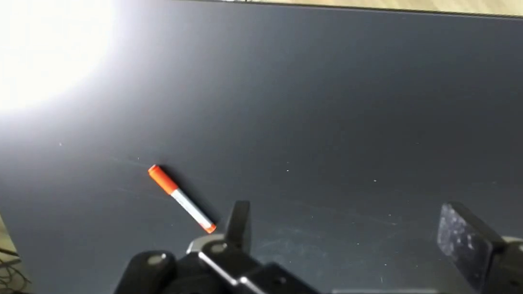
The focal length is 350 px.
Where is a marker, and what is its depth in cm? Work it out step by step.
Position in the image: (158, 176)
Endpoints: (150, 167), (213, 230)
Size in pixels = sqrt((213 - 150)^2 + (230 - 167)^2) = 89 px
Real size: about 14.2 cm
Depth = focal length * real size / size in pixels = 350 * 14.2 / 89 = 55.8 cm
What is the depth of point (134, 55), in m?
0.46
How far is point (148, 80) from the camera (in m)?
0.47
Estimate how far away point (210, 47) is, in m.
0.43
